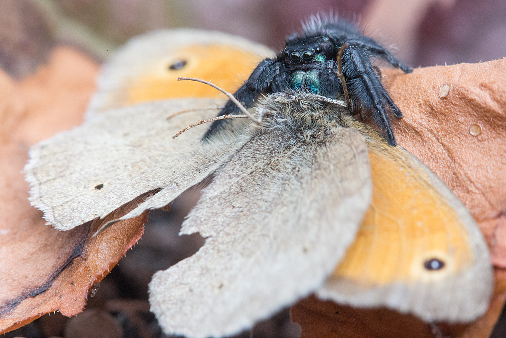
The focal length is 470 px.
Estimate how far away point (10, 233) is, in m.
0.033
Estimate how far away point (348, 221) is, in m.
0.023
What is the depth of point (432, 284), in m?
0.023
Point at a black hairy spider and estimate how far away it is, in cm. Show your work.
Position in the image: (323, 71)
Endpoints: (243, 83), (411, 68)
Apparent span = √((411 - 243)² + (83 - 68)²) = 169 px
Actual span ≈ 1.1 cm
Depth = focal length × actual span / apparent span = 470 × 1.1 / 169 = 3.1 cm
